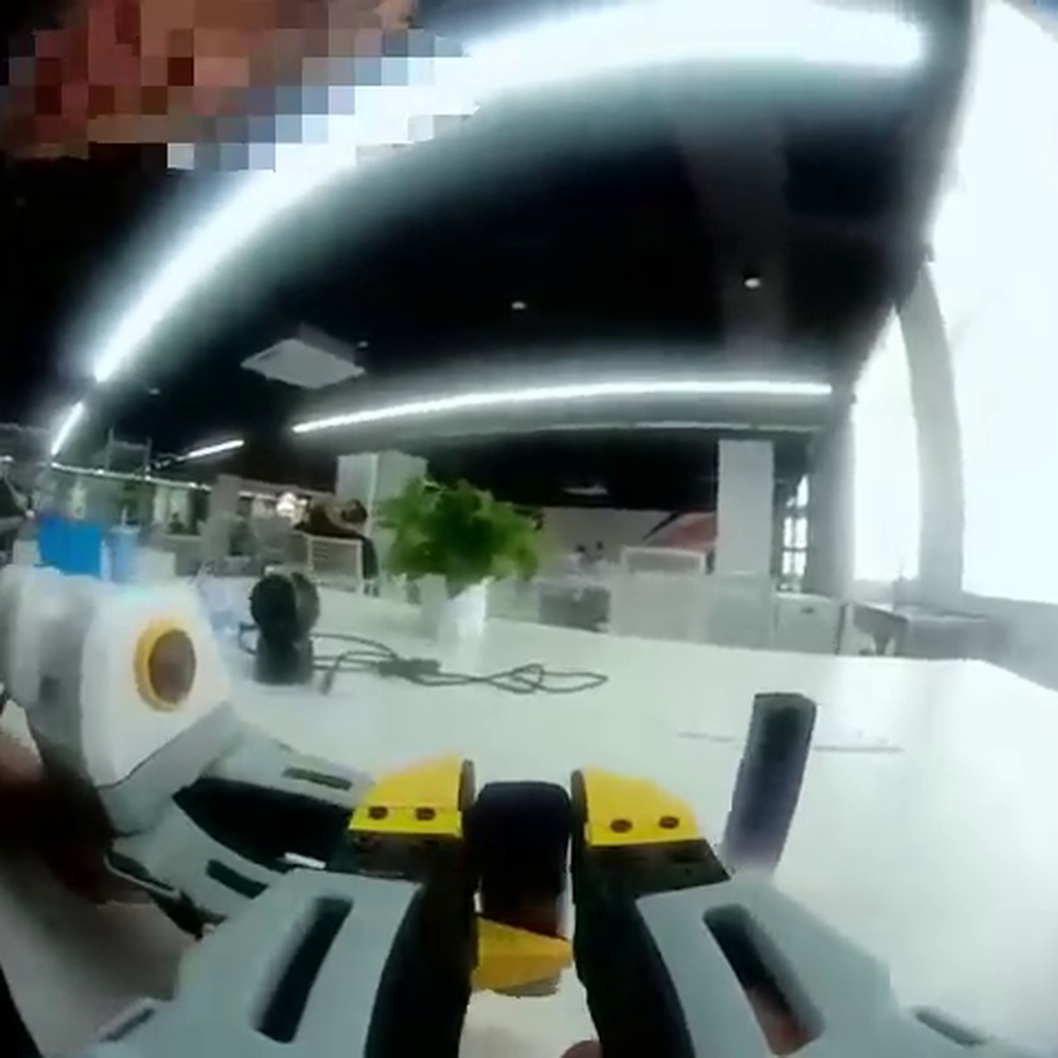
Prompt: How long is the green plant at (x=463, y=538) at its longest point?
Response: 31.5 cm

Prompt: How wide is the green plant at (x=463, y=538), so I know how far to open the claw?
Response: 21.8 cm

